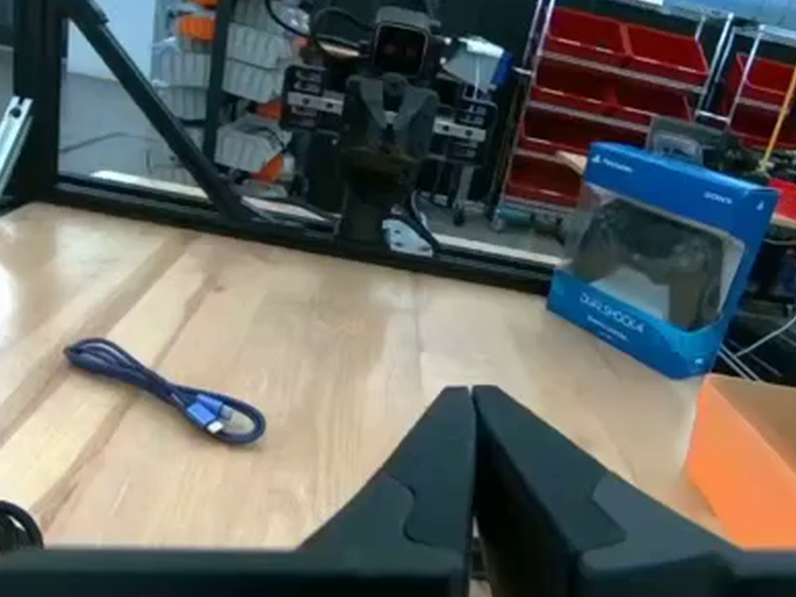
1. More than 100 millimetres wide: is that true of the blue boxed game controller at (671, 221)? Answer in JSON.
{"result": true}
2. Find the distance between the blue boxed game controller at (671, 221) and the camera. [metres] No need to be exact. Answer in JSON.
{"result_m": 0.61}
